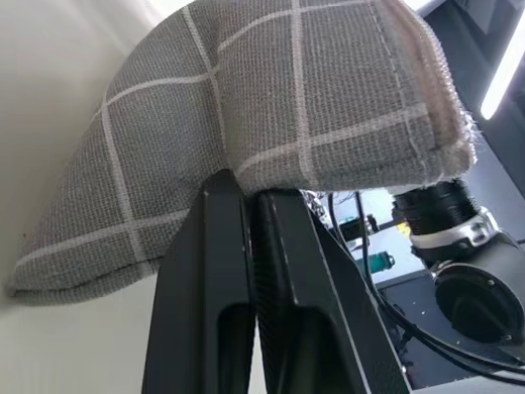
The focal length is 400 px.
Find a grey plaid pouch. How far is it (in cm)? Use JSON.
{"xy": [305, 83], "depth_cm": 9.2}
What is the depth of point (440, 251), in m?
0.33
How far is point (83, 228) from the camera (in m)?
0.10
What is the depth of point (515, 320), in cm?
29.7
